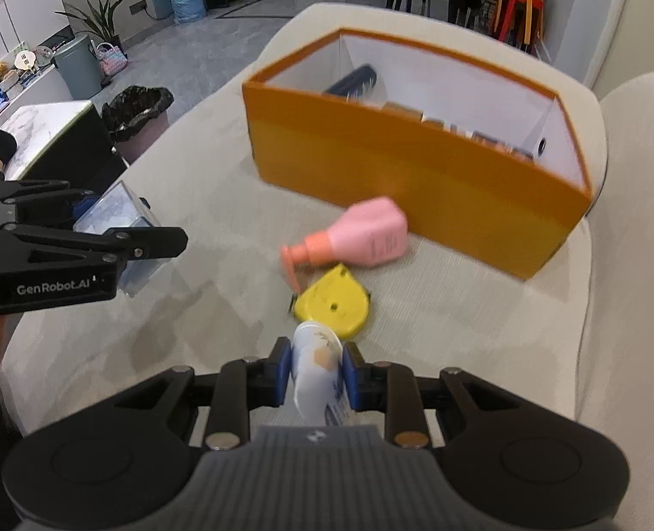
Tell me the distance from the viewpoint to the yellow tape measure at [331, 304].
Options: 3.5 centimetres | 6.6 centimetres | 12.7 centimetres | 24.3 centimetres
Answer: 24.3 centimetres
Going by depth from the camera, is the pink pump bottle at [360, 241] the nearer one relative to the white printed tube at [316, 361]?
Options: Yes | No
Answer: No
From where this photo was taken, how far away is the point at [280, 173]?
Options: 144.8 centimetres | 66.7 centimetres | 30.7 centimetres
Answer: 30.7 centimetres
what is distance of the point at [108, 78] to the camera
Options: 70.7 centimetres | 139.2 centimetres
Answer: 139.2 centimetres
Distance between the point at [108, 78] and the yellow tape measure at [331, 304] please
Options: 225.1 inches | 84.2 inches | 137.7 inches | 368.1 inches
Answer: 84.2 inches
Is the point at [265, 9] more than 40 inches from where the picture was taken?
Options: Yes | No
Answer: Yes
